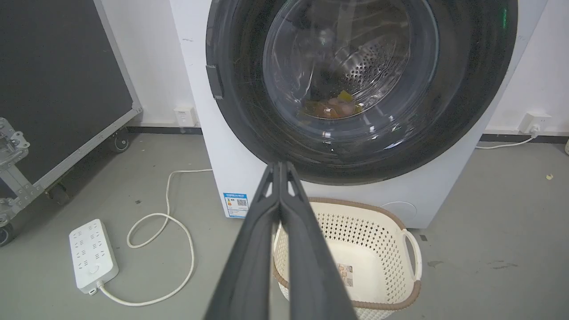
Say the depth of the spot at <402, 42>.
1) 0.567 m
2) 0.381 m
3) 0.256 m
2

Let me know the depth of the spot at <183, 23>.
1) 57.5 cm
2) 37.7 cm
2

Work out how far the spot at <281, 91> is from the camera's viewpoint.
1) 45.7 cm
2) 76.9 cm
1

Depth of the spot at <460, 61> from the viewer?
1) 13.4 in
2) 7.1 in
1

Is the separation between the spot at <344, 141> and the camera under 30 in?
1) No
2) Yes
2

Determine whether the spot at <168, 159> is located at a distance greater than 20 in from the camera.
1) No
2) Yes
2

